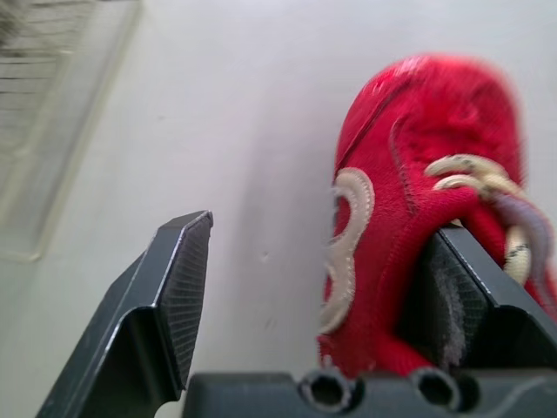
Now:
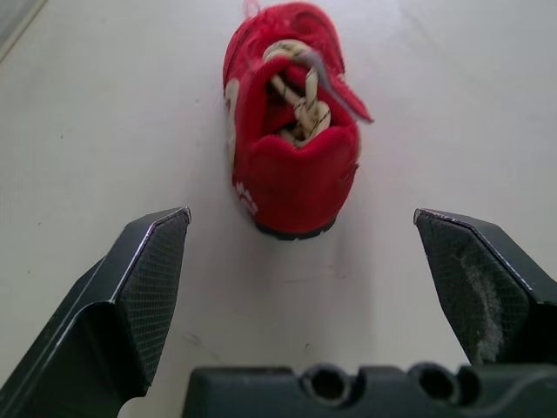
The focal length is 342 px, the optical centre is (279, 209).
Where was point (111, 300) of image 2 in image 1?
on the gripper
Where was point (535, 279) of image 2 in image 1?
on the gripper
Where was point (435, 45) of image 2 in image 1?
out of view
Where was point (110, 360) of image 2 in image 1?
on the gripper
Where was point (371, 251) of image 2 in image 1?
out of view
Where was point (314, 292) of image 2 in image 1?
out of view
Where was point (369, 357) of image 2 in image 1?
out of view
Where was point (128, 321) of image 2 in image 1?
on the gripper
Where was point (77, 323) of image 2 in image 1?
on the gripper
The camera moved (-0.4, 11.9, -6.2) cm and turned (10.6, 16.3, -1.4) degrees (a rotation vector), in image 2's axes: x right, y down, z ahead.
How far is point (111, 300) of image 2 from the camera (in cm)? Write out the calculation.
Match in image 1: it moves with the camera, so can't triangulate
Depth ≈ 5.8 cm
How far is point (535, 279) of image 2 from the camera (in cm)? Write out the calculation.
Match in image 1: it moves with the camera, so can't triangulate
Depth ≈ 6.2 cm
